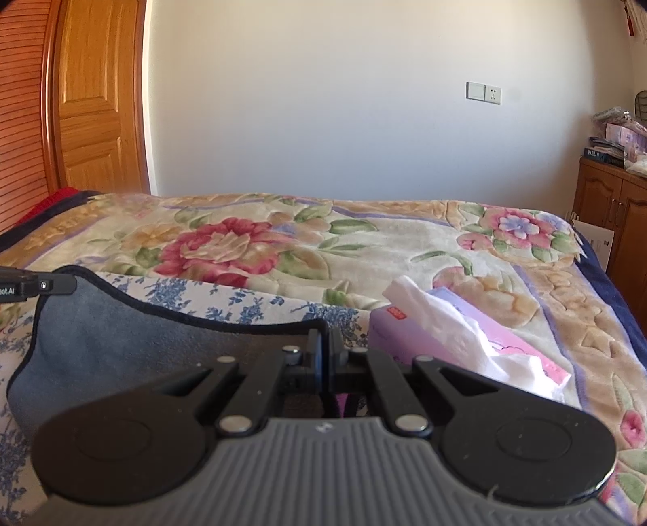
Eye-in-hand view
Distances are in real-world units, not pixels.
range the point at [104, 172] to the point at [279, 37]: 121.4 centimetres.
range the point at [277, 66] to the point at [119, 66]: 100.8 centimetres.
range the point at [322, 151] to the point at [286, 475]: 150.8 centimetres.
